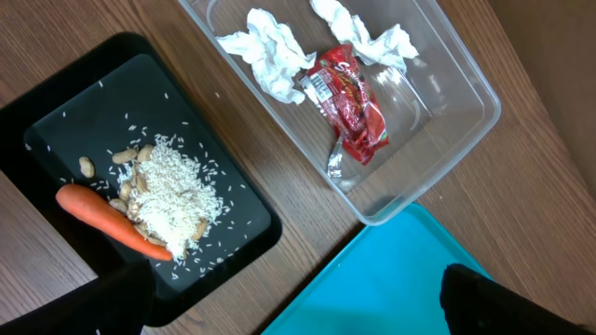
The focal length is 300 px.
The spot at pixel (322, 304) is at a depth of 39.0 cm.
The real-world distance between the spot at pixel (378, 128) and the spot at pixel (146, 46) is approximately 26.9 cm.
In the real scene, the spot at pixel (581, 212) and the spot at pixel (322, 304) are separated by 41.0 cm, point to point.
